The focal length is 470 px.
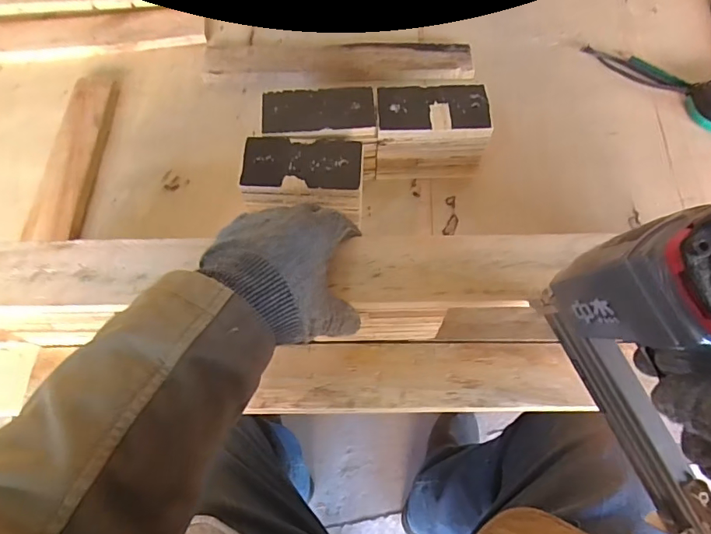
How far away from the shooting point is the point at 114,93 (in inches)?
23.44

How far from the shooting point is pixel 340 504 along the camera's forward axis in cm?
94.2

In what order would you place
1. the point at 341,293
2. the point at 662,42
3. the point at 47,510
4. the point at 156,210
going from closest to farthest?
the point at 47,510, the point at 341,293, the point at 156,210, the point at 662,42

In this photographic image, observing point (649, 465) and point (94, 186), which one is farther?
point (94, 186)

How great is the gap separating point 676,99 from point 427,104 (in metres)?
0.34

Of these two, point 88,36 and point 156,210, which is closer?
point 156,210

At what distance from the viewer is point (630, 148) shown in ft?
1.84

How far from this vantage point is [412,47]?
0.60 m

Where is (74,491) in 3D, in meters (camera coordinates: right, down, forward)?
(-0.126, 0.101, 0.210)

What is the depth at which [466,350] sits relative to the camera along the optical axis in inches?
17.58

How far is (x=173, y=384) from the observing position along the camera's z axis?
9.69 inches

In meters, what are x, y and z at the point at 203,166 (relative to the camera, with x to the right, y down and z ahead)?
(-0.183, -0.121, 0.565)

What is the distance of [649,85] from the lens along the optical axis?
594 mm

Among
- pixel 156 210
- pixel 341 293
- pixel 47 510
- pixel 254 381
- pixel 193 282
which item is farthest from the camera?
pixel 156 210

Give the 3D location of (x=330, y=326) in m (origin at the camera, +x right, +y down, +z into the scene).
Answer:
(-0.018, 0.043, 0.335)

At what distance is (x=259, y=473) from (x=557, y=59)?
2.061 ft

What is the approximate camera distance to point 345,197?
0.45m

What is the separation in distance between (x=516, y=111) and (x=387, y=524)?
792mm

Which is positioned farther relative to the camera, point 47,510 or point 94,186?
point 94,186

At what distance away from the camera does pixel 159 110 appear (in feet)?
1.93

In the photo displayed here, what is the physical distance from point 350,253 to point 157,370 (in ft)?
0.59

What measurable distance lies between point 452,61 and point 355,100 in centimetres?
18.9

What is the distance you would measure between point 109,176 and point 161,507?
424 mm
